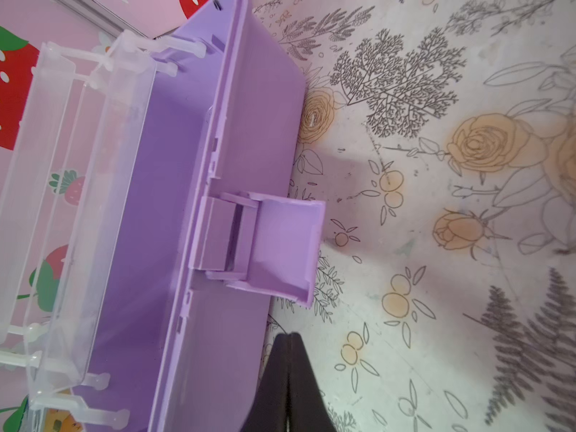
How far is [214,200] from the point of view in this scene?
0.376 ft

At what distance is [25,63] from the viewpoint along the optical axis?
424 mm

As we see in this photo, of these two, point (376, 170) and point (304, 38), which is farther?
point (304, 38)

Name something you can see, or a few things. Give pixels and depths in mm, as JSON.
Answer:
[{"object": "latch", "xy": [275, 243], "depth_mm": 131}]

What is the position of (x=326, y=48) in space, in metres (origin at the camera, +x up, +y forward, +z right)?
(0.119, 0.180, 0.029)

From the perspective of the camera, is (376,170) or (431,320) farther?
(376,170)

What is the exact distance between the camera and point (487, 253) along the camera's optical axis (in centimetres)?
10.5

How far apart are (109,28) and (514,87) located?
65.5 centimetres

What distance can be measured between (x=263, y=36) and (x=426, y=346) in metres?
0.18

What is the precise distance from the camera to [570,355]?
0.09 meters

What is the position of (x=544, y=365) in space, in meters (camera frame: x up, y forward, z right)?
(-0.051, 0.090, 0.094)

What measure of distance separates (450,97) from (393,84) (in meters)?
0.03

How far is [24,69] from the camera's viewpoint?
1.399ft

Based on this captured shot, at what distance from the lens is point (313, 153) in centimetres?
17.2

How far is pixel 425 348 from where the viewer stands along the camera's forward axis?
0.371 feet

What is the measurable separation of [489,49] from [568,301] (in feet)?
0.36

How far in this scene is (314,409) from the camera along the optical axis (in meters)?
0.06

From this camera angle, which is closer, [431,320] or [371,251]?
[431,320]
